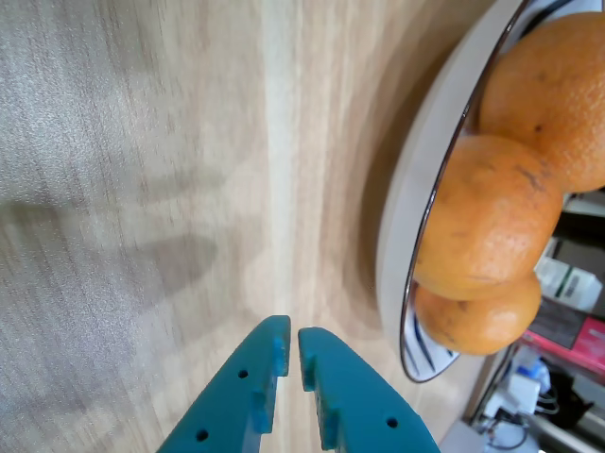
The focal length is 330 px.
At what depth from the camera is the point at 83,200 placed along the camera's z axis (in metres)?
0.09

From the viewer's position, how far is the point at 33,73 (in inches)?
3.01

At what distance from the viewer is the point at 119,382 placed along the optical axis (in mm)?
117

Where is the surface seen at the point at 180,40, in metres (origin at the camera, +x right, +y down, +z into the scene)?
(-0.027, -0.058, 0.092)

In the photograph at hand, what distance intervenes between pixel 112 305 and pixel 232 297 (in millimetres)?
44

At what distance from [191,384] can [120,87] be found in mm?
111

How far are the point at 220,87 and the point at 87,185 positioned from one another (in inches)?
1.94

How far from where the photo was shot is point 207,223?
116mm

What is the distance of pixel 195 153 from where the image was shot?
0.344 feet

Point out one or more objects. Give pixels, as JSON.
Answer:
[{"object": "oranges", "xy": [487, 216]}]

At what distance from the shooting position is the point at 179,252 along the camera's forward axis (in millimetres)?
113

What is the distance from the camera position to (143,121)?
0.09 meters

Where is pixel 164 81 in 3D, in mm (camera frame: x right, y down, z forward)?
(-31, -47, 93)

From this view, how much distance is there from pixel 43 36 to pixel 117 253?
58 millimetres

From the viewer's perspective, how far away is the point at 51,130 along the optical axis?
0.08 m
